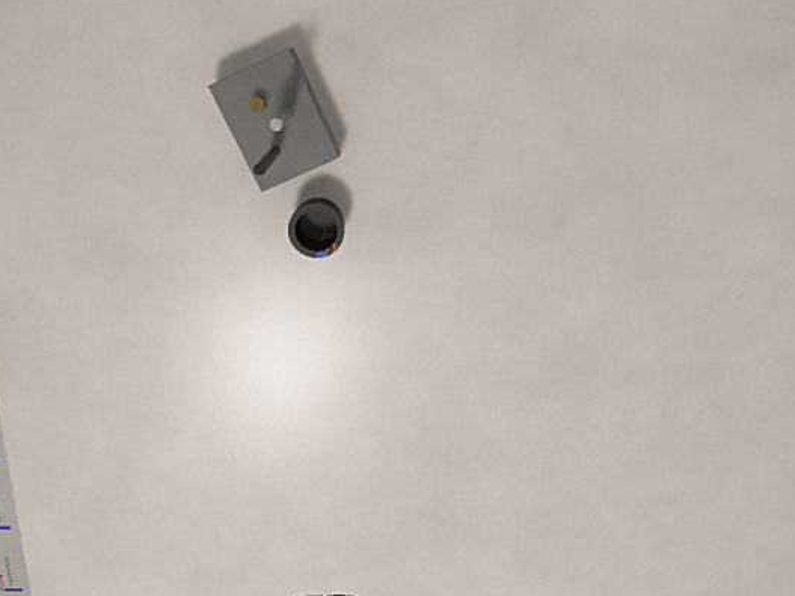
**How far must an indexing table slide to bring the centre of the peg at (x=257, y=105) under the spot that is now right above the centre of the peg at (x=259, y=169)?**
1 inch

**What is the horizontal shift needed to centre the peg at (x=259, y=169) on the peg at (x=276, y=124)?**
1 inch

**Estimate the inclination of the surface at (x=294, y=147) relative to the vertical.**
90 deg

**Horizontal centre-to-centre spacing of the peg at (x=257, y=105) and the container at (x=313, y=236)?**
3 inches

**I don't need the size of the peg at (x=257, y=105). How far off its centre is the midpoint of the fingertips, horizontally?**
3 inches

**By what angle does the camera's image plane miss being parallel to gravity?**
70 deg

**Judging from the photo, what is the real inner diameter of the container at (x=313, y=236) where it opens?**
1 inch

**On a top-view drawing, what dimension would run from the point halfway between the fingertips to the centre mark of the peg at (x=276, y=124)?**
3 inches

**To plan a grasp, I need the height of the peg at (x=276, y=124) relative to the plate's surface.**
2 inches

